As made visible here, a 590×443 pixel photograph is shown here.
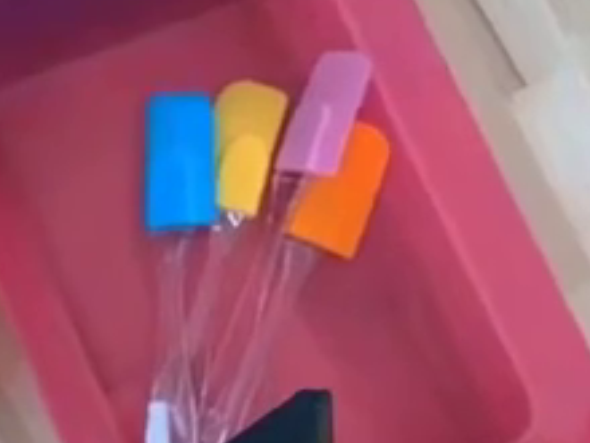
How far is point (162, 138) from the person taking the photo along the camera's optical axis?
388mm

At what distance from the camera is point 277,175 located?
0.391 metres

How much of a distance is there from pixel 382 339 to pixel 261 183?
0.086 meters

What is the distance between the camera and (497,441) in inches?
14.62

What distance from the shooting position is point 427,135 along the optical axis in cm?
38.5

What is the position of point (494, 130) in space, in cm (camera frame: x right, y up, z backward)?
(9.5, 4.3, -40.8)

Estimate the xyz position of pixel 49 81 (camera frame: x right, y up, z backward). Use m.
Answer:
(-0.104, 0.060, -0.403)

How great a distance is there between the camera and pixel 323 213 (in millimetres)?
382

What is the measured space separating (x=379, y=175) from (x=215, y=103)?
79 millimetres

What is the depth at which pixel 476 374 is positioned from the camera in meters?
0.378

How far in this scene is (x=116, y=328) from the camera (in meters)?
0.379

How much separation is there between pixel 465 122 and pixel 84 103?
0.552 feet

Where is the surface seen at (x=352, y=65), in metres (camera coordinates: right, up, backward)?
(0.027, 0.068, -0.391)

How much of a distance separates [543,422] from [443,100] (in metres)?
0.146

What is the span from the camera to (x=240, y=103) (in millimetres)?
398

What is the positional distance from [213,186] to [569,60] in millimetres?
182

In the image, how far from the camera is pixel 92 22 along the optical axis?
1.283 feet

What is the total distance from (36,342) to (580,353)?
0.212m
